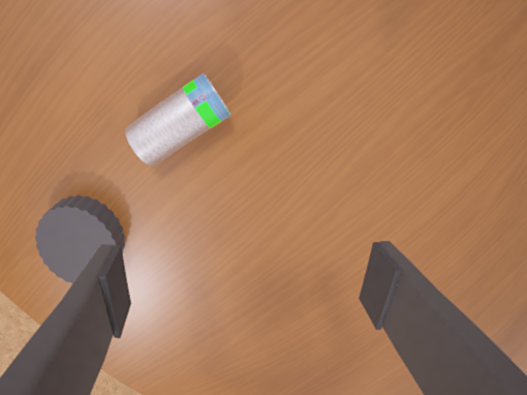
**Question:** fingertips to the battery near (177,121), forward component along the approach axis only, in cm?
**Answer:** The forward distance from the fingertips along the tool axis to the battery near (177,121) is 7.7 cm.

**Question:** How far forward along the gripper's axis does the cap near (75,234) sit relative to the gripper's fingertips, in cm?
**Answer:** Along the gripper's pointing direction, the cap near (75,234) lies ahead of the fingertips by 8.4 cm.

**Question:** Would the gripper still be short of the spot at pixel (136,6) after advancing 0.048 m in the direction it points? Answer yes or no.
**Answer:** yes

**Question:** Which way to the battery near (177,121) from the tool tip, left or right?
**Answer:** From the hand's current position, the battery near (177,121) is to the left.

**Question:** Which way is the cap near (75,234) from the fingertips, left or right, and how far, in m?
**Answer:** The lateral move that lines the hand up with the cap near (75,234) is 0.095 m left.

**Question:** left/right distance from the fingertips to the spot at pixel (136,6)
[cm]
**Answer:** For the fingers to line up with the spot at pixel (136,6), the hand should shift 5.3 cm left.

